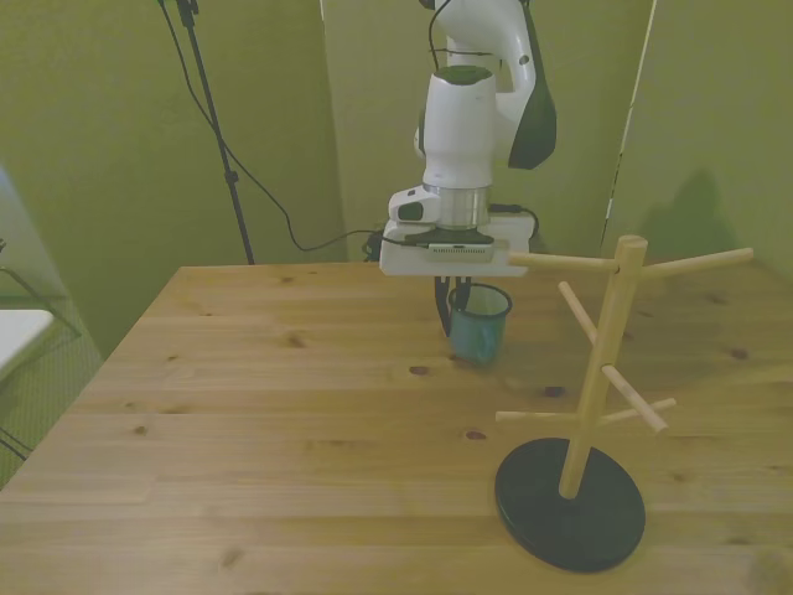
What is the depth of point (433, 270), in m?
0.655
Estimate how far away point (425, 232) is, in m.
0.630
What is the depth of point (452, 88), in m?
0.541
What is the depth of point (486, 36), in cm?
71.4
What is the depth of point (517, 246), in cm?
63.5
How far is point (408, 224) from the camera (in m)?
0.619
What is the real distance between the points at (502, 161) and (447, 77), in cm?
15.2
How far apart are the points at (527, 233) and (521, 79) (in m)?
0.216
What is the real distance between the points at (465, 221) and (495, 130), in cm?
11.0
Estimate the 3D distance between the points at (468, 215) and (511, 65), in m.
0.268
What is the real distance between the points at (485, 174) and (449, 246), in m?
0.103
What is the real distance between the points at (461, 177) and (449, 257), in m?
0.112
